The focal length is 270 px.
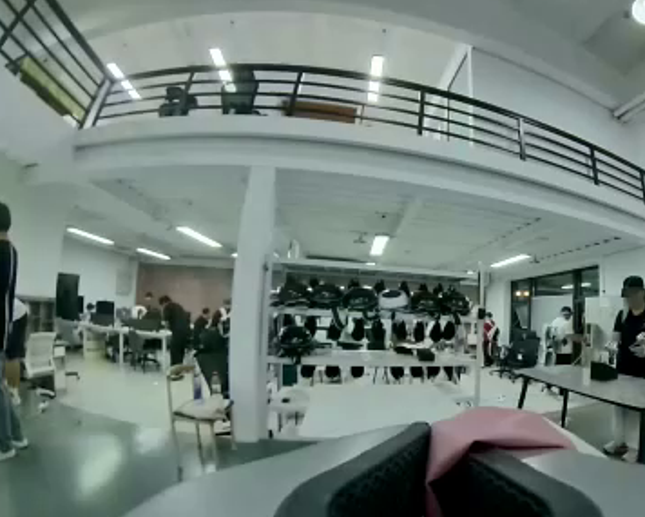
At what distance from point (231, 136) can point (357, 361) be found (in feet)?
7.633

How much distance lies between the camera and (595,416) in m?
1.858

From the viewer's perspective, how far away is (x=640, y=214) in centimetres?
199.9

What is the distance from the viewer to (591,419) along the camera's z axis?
70.14 inches

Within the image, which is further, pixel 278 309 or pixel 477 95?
pixel 477 95

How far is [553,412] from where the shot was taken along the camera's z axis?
2420mm

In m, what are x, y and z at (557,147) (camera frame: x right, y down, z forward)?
(2.852, -1.570, 2.569)

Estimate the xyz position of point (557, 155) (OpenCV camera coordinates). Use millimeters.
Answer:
(2779, -1430, 2509)

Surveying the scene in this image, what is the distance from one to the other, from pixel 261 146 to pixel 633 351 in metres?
3.517

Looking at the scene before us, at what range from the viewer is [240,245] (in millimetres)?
2424

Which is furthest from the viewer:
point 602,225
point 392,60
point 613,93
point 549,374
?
point 392,60

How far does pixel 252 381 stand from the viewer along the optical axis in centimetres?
222.4

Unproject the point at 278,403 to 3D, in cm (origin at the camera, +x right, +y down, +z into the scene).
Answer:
(-45.4, 125.0, 234.8)

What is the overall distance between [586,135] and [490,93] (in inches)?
67.97

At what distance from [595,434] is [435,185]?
3066 millimetres

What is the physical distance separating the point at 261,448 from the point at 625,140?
6.699 metres

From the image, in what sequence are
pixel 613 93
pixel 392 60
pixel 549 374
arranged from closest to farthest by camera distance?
pixel 549 374, pixel 613 93, pixel 392 60

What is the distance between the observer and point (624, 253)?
9.121 feet

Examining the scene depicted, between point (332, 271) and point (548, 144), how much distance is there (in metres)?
3.128

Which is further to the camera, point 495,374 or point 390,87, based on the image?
point 495,374

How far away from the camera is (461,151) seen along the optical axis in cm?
230.9

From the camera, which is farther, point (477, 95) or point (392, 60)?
point (392, 60)

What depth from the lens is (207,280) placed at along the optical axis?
7.145m
